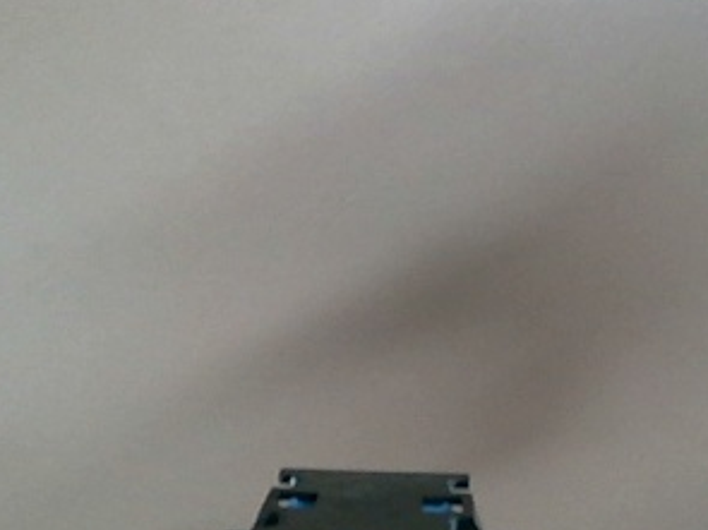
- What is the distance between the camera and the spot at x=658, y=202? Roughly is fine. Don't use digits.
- Thirty-four centimetres.
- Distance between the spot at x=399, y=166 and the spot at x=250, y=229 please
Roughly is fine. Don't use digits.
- Six centimetres.
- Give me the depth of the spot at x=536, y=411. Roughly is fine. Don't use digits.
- Thirty-seven centimetres.
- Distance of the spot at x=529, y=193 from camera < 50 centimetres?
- Yes.
